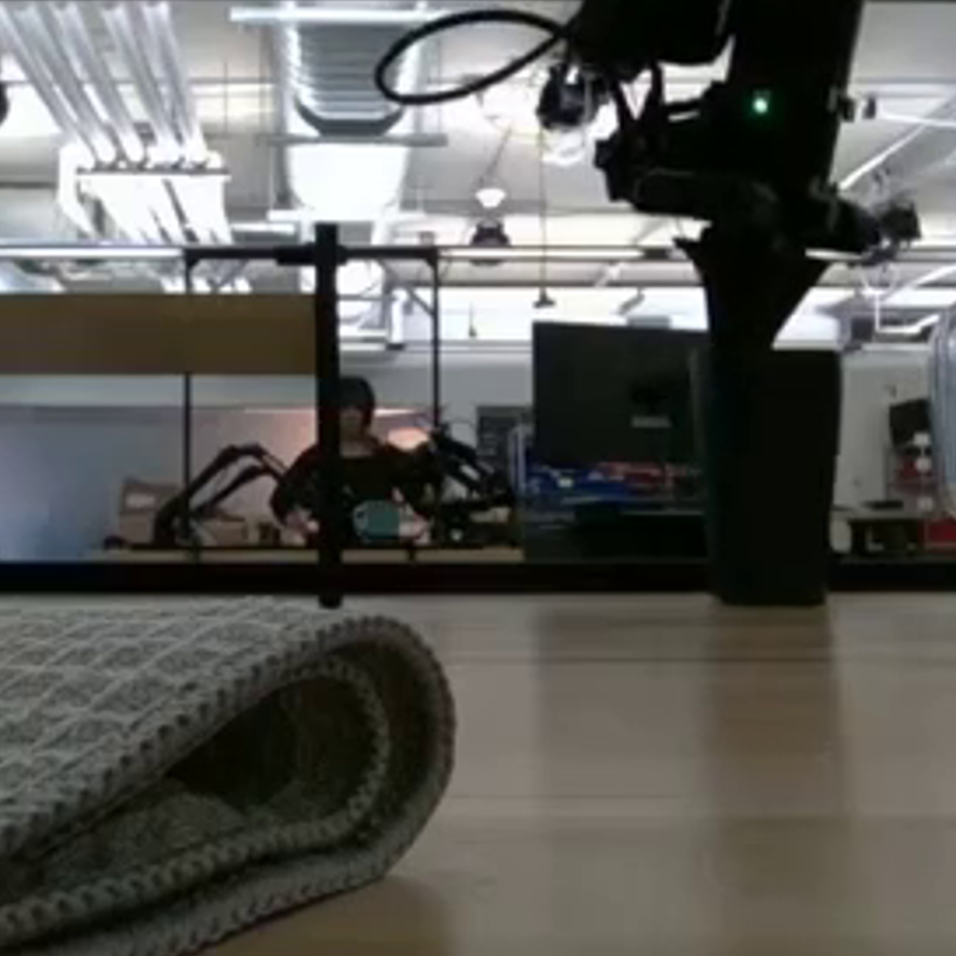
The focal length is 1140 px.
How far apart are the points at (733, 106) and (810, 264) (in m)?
0.09
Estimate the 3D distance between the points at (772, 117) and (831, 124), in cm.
3.0
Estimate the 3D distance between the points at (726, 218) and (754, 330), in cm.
9.3
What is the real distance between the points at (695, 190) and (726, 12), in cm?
14.2
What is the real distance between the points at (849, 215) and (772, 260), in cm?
8.9
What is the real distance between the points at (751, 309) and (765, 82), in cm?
10.7
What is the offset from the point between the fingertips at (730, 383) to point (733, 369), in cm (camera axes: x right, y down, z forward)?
-0.2, -0.7, -1.0
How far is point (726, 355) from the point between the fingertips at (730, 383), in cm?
1.8
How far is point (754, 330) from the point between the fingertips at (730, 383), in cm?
3.5
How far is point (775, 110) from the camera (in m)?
0.53
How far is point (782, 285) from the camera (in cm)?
54.2
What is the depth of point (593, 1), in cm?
58.1
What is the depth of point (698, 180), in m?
0.49
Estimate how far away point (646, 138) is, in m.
0.56
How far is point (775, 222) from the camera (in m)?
0.50
